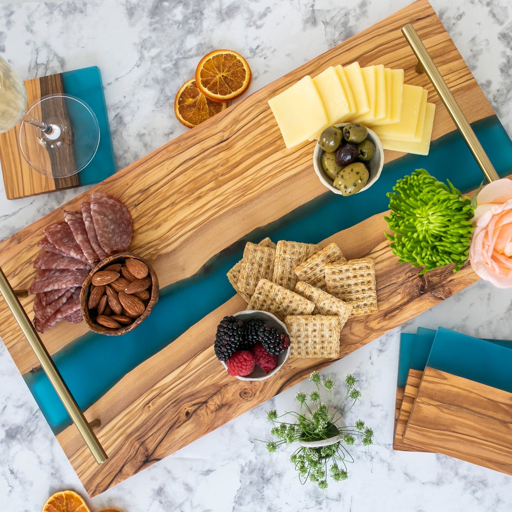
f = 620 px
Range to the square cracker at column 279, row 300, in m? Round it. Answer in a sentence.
Its depth is about 0.56 meters.
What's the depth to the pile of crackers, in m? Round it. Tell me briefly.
Looks like 0.56 meters.
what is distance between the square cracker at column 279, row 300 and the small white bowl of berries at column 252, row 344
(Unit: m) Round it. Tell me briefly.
Just about 0.05 meters.
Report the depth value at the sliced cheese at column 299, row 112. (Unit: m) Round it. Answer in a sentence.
It's roughly 0.56 meters from the lens.
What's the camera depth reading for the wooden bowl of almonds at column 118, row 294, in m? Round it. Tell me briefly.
About 0.55 meters from the camera.
